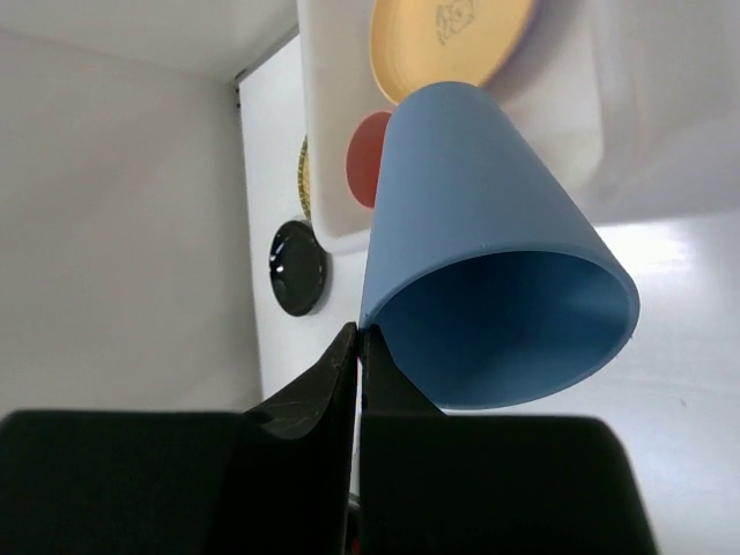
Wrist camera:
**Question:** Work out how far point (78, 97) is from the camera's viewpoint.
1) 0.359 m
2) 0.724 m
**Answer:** 2) 0.724 m

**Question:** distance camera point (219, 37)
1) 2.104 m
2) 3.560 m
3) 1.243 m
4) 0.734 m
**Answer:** 4) 0.734 m

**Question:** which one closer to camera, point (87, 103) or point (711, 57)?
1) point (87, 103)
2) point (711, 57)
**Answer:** 2) point (711, 57)

